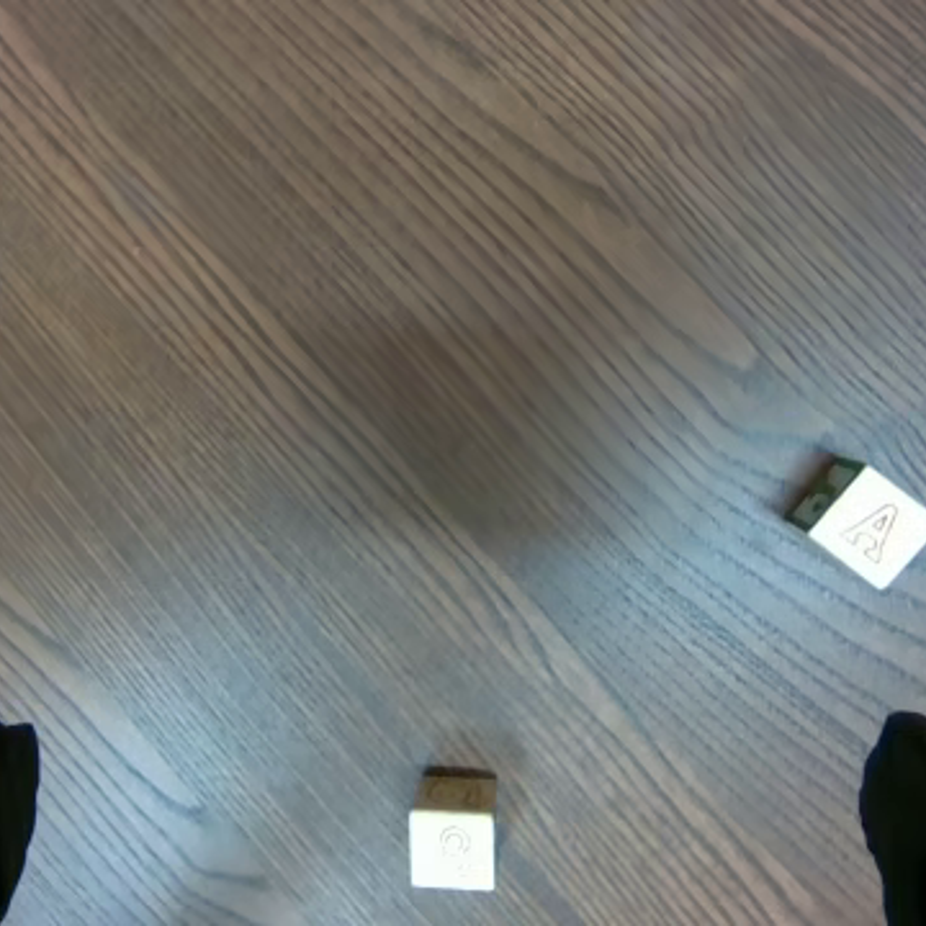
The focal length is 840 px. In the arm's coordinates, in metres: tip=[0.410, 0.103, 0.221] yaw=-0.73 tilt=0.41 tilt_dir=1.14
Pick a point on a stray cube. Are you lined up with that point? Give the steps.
Stray cube: pixel (451, 819)
Spot straight below the gripper: (490, 516)
Error right in the picture ≈ -0.011 m
Error up in the picture ≈ -0.108 m
Picture right, in the arm's axes = (cos(yaw), sin(yaw)) = (cos(-0.73), sin(-0.73)) = (0.745, -0.667)
Picture up, in the arm's axes = (-sin(yaw), cos(yaw)) = (0.667, 0.745)
Move = error right * picture right + error up * picture up = -0.011 * (0.745, -0.667) + (-0.108) * (0.667, 0.745) = (-0.080, -0.073) m
New position = tip + move = (0.410, 0.103) + (-0.080, -0.073) = (0.330, 0.030) m
Length of the move = sqrt((-0.080)^2 + (-0.073)^2) = 0.108 m
Lined up (within 0.02 m)? 0.108 >= 0.02, so no
